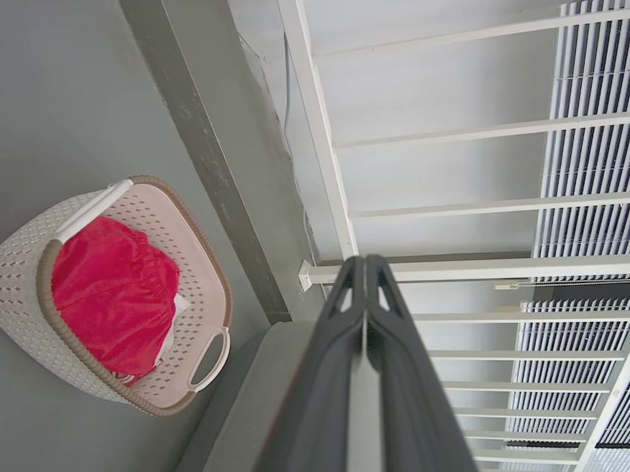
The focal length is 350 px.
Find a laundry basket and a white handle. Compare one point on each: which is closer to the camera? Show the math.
Laundry basket: at (139, 202), depth ≈ 47.0 cm
White handle: at (223, 329), depth ≈ 56.1 cm
Compare the depths: 47.0 < 56.1
Closer to the camera: laundry basket
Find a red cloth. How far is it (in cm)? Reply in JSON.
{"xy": [113, 274], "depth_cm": 44.7}
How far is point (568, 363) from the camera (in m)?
1.19
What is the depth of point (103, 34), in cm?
52.8
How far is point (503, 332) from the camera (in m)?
1.19
